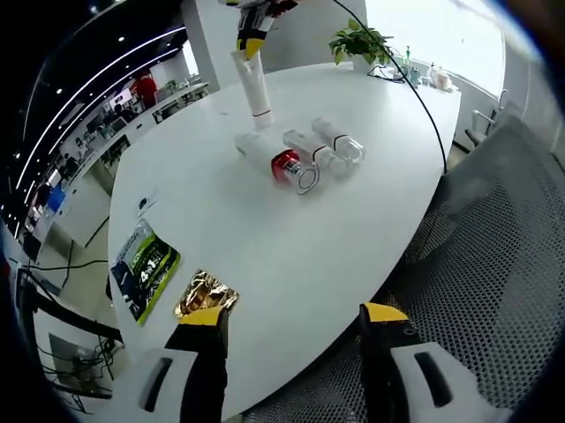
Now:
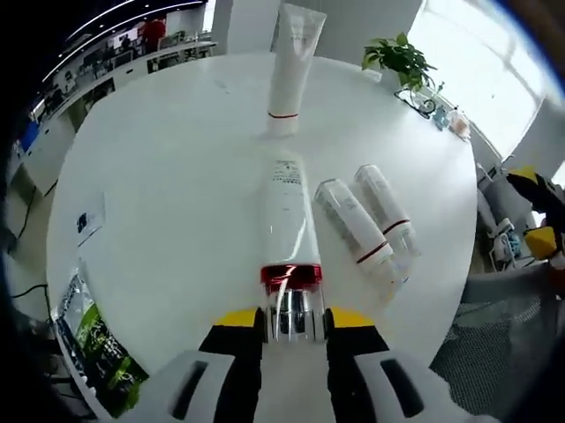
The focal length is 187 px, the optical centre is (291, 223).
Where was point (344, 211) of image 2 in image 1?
[296, 139]
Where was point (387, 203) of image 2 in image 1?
[329, 131]
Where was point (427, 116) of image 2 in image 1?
[402, 81]
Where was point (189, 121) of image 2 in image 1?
[207, 136]
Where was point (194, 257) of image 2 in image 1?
[219, 187]
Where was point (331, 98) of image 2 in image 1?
[303, 95]
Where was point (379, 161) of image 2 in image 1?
[337, 119]
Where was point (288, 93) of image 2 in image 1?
[258, 99]
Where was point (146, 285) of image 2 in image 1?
[191, 208]
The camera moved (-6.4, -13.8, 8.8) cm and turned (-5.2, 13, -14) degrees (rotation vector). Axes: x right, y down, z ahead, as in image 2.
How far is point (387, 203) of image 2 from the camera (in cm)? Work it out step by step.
Same point in image 1: (329, 131)
Lens distortion: too large to triangulate
Depth ~ 17.9 cm
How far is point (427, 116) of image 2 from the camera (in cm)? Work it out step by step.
Same point in image 1: (402, 81)
Lens distortion: too large to triangulate
Depth ~ 62.4 cm
